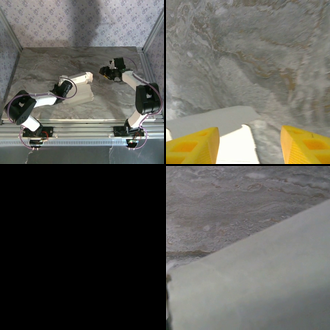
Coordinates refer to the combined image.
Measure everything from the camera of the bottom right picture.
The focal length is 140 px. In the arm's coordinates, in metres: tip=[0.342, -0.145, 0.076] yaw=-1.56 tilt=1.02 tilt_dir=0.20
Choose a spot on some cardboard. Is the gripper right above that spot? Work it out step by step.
Cardboard: at (264, 278)
Spot straight below the gripper: (248, 307)
Offset right in the picture ≈ 0.019 m
Offset up in the picture ≈ 0.026 m
Picture right, in the arm's axes = (cos(yaw), sin(yaw)) = (cos(-1.56), sin(-1.56)) = (0.011, -1.000)
Picture up, in the arm's axes = (-sin(yaw), cos(yaw)) = (1.000, 0.011)
Move = offset right × picture right + offset up × picture up = 0.019 × (0.011, -1.000) + 0.026 × (1.000, 0.011) = (0.026, -0.019) m
Target = tip + move = (0.342, -0.145) + (0.026, -0.019) = (0.368, -0.164) m
Distance to move = √(0.026² + (-0.019)²) = 0.032 m
Lined up (within 0.02 m)? 0.032 ≥ 0.02, so no
